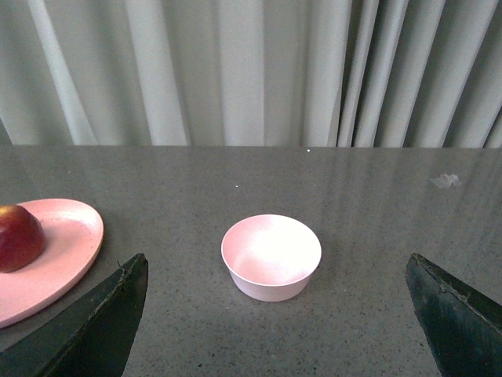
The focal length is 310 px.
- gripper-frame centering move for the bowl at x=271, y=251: Right: 18 millimeters and down: 217 millimeters.
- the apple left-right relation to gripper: Left.
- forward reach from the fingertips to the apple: 234 millimeters.
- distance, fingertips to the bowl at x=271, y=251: 337 millimeters.
